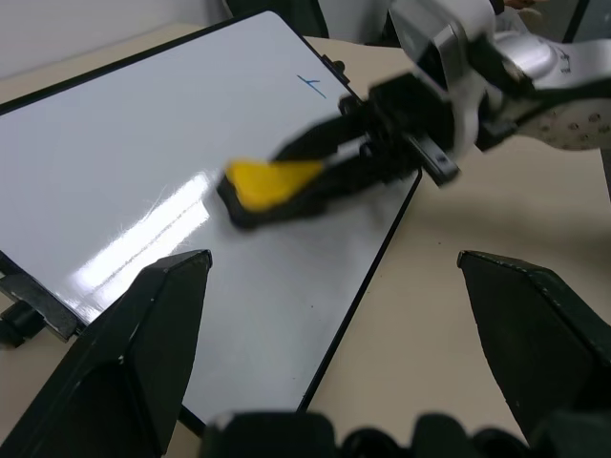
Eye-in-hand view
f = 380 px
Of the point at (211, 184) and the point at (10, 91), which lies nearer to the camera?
point at (211, 184)
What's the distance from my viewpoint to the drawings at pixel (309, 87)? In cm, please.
28.9
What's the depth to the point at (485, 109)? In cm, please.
21.8
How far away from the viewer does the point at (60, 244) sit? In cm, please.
15.0
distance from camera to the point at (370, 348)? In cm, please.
21.9
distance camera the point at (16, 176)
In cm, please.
15.0
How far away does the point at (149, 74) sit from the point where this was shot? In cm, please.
20.7
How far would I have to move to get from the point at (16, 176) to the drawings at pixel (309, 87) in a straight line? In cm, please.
20.4
